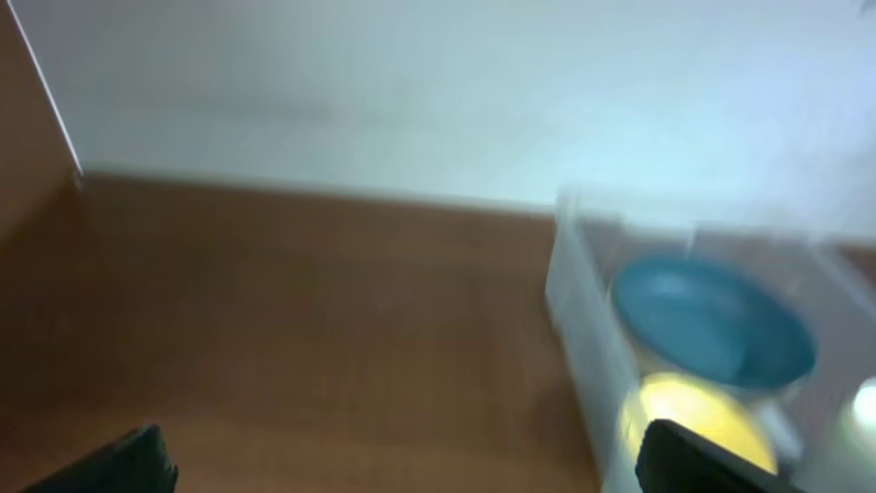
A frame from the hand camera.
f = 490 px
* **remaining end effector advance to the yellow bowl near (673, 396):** 273 millimetres
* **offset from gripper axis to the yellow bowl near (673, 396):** right by 234 millimetres / down by 217 millimetres
